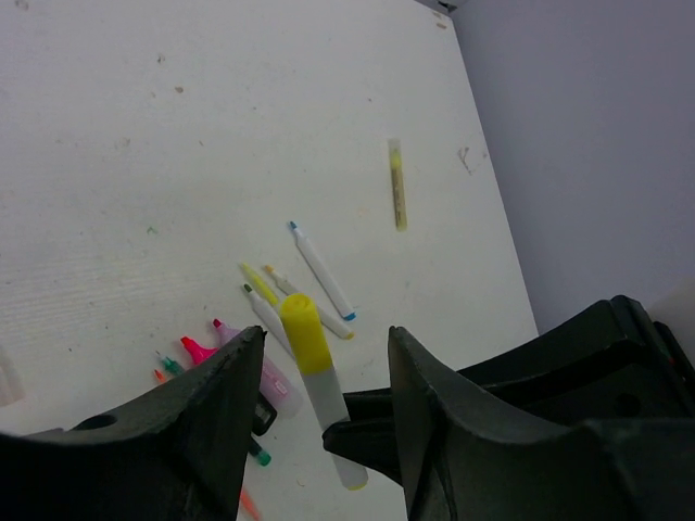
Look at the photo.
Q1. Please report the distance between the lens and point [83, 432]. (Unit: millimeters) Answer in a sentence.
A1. Relative to the camera, point [83, 432] sits at a depth of 63 millimeters.

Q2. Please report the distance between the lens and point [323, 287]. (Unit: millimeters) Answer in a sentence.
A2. Relative to the camera, point [323, 287] sits at a depth of 410 millimeters.

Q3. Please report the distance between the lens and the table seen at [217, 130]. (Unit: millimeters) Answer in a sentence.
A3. Relative to the camera, the table seen at [217, 130] sits at a depth of 365 millimeters.

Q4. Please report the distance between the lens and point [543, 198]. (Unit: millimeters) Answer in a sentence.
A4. Relative to the camera, point [543, 198] sits at a depth of 722 millimeters.

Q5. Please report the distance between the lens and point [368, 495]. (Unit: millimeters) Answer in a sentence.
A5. Relative to the camera, point [368, 495] sits at a depth of 397 millimeters.

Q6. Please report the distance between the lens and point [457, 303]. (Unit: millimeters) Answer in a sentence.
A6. Relative to the camera, point [457, 303] sits at a depth of 562 millimeters.

